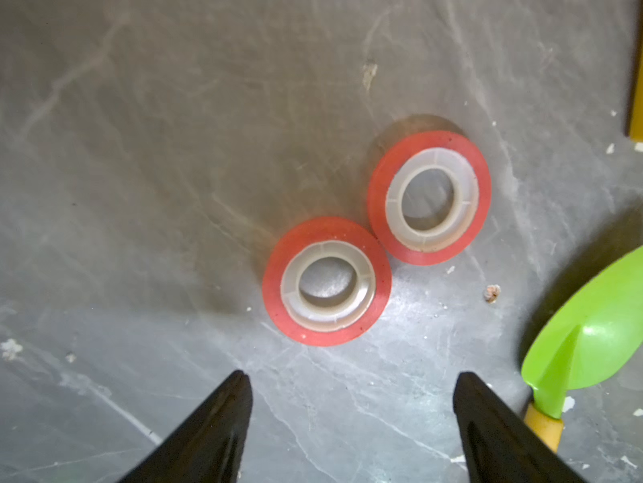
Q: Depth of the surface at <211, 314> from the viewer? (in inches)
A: 4.9 in.
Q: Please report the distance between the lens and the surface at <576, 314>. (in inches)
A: 5.2 in.
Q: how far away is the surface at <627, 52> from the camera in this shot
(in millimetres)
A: 99 mm.
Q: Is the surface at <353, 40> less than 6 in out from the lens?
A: Yes.
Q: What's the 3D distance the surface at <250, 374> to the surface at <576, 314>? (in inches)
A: 6.8 in.
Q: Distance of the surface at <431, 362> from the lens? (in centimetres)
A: 14.2 cm.
